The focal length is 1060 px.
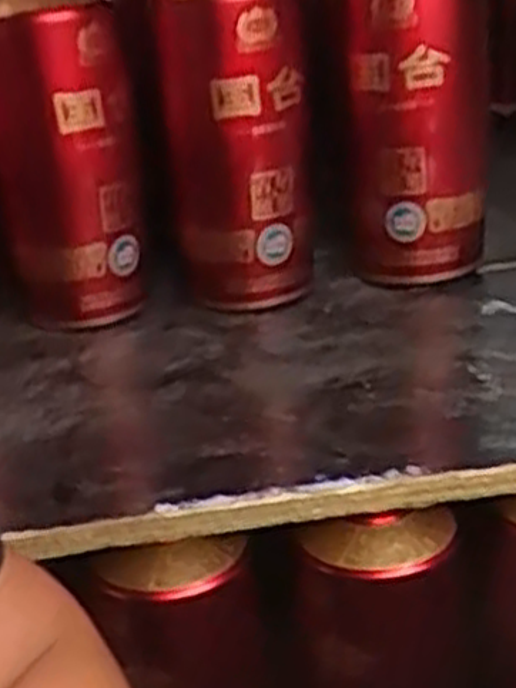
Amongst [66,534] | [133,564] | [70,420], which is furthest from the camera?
[70,420]

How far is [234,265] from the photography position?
602 mm

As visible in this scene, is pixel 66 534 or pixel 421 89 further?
pixel 421 89

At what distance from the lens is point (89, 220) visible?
59.9cm

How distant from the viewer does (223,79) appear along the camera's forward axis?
58.4cm

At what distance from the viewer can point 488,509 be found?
485mm

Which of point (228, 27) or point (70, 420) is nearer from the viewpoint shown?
point (70, 420)

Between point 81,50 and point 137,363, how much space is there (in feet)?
0.540

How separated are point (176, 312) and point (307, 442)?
194 millimetres

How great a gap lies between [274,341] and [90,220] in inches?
4.86

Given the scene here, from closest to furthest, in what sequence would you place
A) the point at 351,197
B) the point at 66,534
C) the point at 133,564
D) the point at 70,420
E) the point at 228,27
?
the point at 66,534 → the point at 133,564 → the point at 70,420 → the point at 228,27 → the point at 351,197

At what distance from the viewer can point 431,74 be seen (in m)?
0.591

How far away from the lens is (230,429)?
0.478 metres

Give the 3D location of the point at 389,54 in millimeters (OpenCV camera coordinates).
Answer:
(70, -152, 590)

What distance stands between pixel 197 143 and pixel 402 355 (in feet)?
0.550

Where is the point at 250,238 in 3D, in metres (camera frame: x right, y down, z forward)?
(-0.004, -0.058, 0.604)

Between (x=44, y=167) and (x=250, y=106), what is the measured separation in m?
0.118

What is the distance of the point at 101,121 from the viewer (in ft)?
1.907

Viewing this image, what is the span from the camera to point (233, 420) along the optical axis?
0.487 metres

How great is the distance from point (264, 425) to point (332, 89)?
0.237m

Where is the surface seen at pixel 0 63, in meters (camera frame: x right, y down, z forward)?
(-0.137, -0.148, 0.587)

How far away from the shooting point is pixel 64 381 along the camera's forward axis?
1.810ft

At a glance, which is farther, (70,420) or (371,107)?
(371,107)
